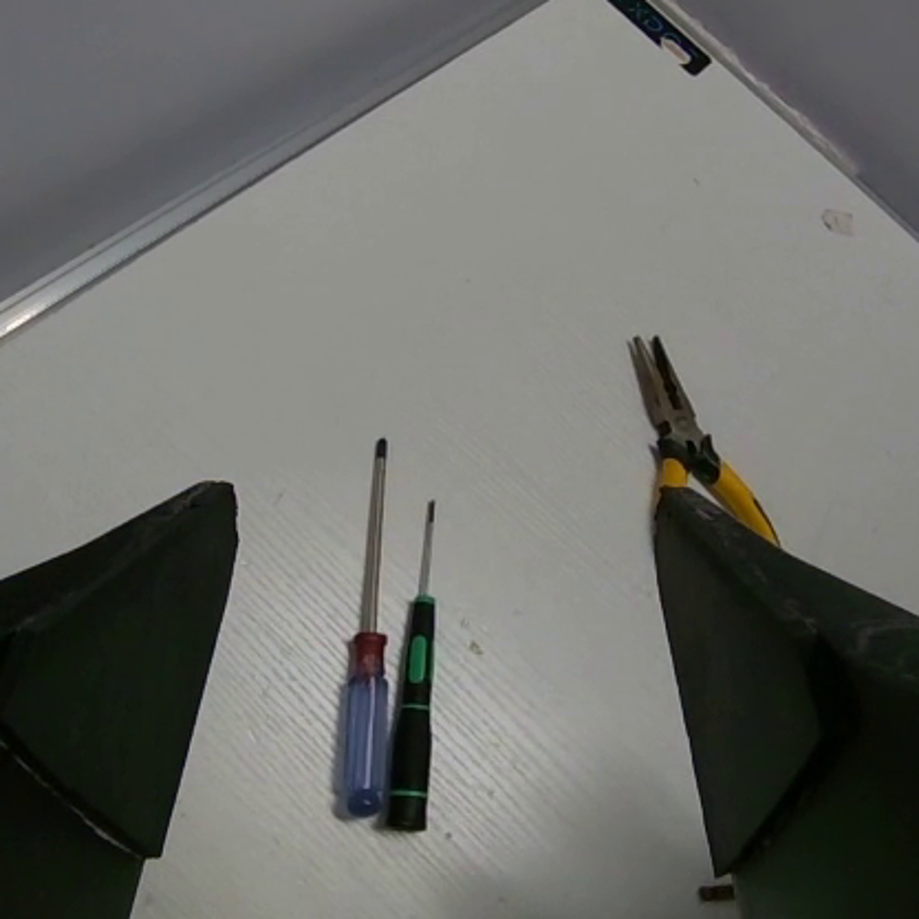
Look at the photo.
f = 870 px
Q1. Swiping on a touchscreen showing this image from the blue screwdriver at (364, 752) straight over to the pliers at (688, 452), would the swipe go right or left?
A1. Right.

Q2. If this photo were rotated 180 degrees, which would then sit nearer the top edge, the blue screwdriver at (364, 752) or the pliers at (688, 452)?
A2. The blue screwdriver.

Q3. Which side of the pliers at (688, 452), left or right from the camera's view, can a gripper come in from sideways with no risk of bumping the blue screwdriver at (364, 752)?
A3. Right.

